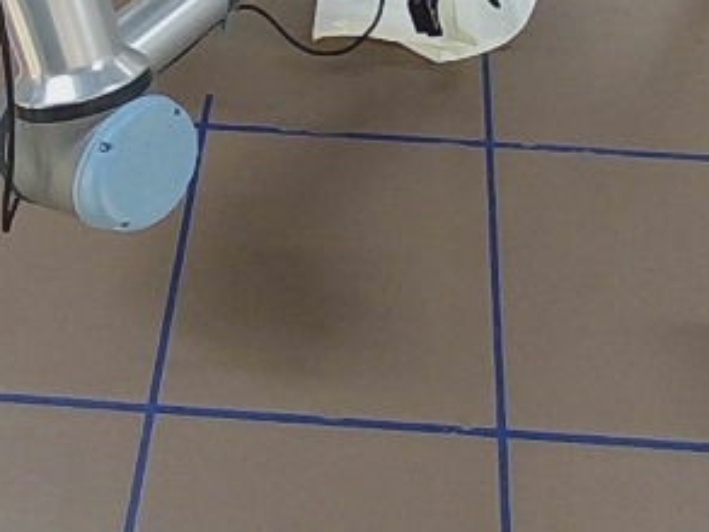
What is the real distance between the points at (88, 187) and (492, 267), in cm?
58.9
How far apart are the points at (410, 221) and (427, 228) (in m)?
0.02
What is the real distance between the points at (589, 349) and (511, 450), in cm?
16.1
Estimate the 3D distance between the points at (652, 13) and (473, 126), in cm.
37.1
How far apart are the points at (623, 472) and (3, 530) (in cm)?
67.0
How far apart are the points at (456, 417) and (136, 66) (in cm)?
55.8
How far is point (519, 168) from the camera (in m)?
1.21
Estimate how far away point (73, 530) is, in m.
0.95
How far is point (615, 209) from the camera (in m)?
1.18
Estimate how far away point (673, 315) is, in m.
1.09
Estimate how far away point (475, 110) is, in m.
1.27
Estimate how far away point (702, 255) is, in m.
1.14
